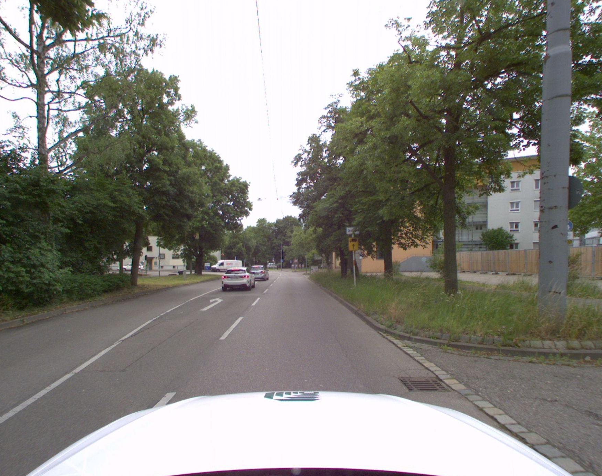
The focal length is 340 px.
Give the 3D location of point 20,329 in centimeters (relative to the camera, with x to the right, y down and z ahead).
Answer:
(-724, 233, 817)

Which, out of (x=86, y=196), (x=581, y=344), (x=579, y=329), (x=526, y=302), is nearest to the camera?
(x=581, y=344)

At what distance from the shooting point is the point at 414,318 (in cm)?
718

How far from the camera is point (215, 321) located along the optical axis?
29.9 ft

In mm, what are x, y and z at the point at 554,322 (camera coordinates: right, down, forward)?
(4240, 1413, 5743)

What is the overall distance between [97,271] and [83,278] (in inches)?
116

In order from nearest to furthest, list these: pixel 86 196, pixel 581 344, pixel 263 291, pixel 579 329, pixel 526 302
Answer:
pixel 581 344
pixel 579 329
pixel 526 302
pixel 86 196
pixel 263 291

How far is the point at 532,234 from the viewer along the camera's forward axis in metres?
45.2

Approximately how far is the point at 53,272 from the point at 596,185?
3835 centimetres

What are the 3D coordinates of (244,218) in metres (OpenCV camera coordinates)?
(-7.22, -2.33, 41.82)

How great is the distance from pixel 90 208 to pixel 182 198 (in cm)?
626

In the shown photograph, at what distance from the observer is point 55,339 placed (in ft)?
22.8

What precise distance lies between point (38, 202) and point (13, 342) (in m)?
5.46

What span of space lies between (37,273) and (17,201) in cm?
229

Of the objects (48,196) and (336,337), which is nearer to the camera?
(336,337)

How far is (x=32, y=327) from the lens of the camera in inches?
332

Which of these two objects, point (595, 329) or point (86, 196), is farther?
point (86, 196)

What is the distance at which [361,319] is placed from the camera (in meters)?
9.39

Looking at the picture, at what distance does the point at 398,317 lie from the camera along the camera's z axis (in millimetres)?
7742

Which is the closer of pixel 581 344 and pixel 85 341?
pixel 581 344

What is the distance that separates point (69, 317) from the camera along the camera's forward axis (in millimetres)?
9987

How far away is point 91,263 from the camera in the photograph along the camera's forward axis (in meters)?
15.9

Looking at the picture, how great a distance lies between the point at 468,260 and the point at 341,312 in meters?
30.8
